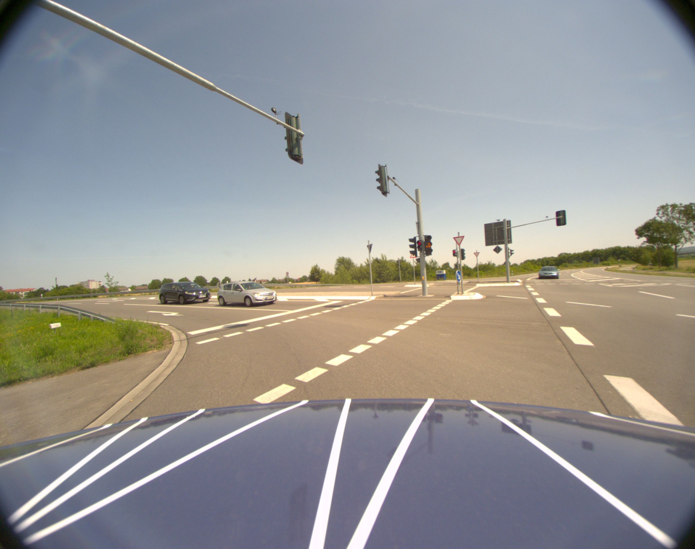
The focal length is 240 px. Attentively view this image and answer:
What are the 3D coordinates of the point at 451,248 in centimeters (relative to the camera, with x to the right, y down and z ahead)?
(557, -153, 1320)

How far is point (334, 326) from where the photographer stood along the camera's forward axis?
25.9 ft

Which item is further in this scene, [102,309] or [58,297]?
[58,297]

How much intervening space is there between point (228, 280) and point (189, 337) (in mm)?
26674

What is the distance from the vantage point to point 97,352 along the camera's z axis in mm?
6361

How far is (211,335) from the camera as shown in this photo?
25.3ft

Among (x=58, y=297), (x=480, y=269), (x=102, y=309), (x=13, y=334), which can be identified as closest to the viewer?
(x=13, y=334)

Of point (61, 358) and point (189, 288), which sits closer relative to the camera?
point (61, 358)

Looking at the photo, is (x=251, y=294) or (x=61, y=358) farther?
(x=251, y=294)

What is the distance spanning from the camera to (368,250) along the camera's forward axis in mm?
14590

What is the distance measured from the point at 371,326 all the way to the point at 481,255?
21.9 m

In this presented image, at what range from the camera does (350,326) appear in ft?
26.5

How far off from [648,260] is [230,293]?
98.5m

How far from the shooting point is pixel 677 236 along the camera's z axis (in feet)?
142

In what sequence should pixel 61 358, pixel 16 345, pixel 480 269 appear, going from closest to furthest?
pixel 61 358 < pixel 16 345 < pixel 480 269

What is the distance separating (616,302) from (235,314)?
17.0m

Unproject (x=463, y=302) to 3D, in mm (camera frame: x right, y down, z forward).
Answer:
(5411, 1185, 11533)

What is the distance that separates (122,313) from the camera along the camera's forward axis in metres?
15.7

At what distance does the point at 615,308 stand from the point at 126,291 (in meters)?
51.5

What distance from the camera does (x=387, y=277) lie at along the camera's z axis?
42.9 metres

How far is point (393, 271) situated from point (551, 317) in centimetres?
3600

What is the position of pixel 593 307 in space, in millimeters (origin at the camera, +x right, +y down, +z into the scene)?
(9077, 1132, 9057)

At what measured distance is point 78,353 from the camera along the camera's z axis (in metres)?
6.33
